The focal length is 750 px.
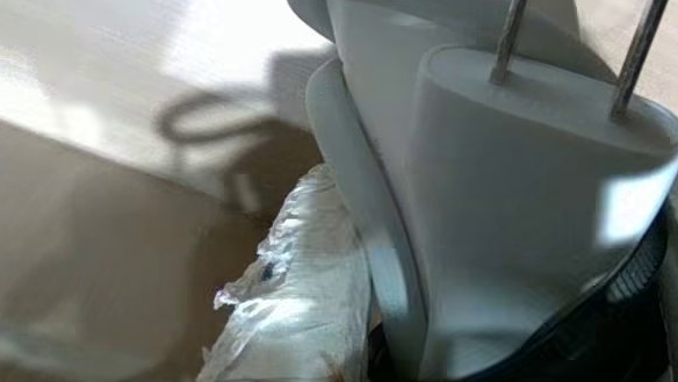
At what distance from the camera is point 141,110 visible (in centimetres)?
35.0

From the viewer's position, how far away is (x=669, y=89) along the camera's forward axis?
32.5 centimetres

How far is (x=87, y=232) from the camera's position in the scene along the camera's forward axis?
1.006ft

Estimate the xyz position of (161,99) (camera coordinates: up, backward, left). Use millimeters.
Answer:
(40, -348, 76)

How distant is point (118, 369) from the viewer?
258 mm

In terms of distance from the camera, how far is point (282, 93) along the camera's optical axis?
1.128ft

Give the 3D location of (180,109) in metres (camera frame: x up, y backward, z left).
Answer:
(0.036, -0.349, 0.068)

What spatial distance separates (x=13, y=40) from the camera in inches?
13.42

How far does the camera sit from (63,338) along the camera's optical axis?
0.840ft

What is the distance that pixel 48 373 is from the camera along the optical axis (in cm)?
25.4

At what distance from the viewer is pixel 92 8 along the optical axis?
1.096ft
